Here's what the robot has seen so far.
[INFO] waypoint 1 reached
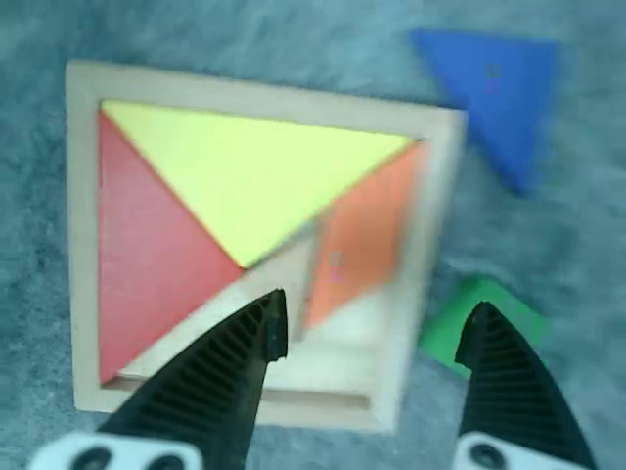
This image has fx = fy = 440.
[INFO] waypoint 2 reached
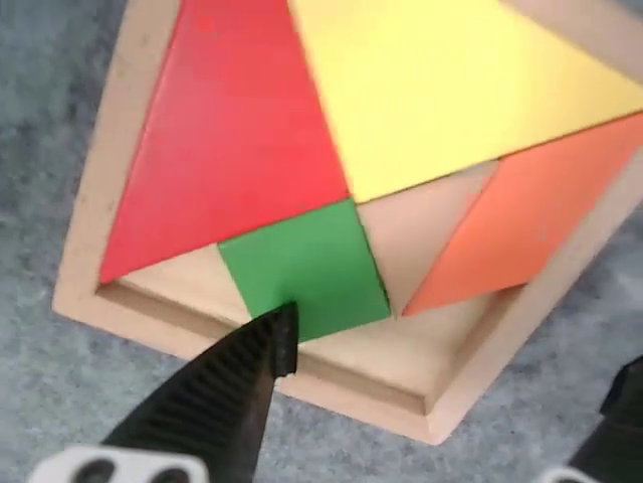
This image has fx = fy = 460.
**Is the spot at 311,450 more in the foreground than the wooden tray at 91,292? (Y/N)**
N

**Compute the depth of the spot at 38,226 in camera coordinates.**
The depth is 4.8 inches.

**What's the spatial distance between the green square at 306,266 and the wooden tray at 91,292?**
Around 2.3 inches.

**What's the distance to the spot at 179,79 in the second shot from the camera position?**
Close to 4.0 inches.

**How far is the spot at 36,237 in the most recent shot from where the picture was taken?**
I'd estimate 4.9 inches.

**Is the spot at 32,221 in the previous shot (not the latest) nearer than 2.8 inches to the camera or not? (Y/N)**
N

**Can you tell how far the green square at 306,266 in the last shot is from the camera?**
4.7 inches or so.

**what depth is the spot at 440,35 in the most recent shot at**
Around 3.9 inches.

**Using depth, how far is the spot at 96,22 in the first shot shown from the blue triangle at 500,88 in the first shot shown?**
Best guess: 5.5 inches.

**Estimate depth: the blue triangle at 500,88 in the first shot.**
I'd say 6.0 inches.

